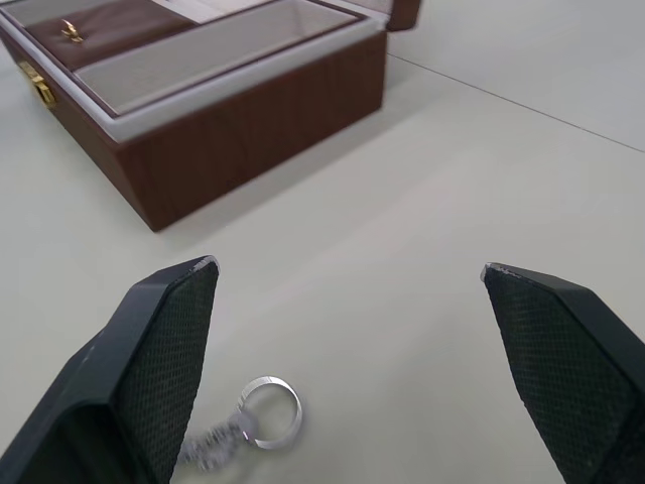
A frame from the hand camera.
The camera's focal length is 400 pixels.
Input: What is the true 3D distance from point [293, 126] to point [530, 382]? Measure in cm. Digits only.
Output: 17.6
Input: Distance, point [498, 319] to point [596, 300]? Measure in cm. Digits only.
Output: 2.6
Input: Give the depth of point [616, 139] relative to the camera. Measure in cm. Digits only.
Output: 22.4
